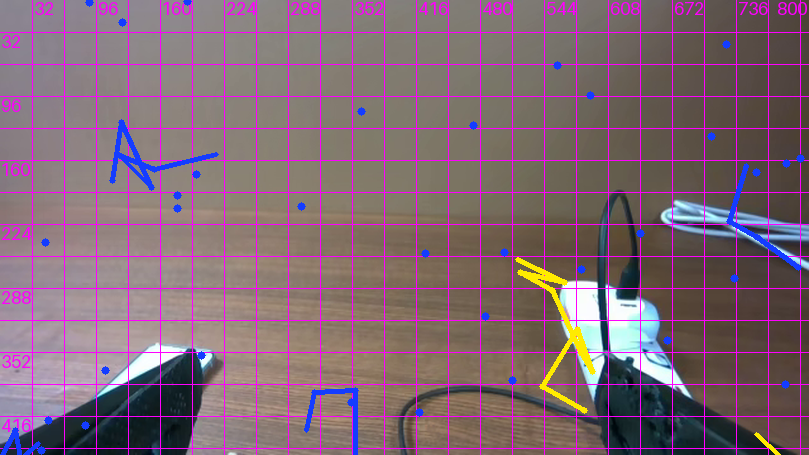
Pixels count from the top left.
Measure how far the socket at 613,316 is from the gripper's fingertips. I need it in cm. Distance is 28.2cm.
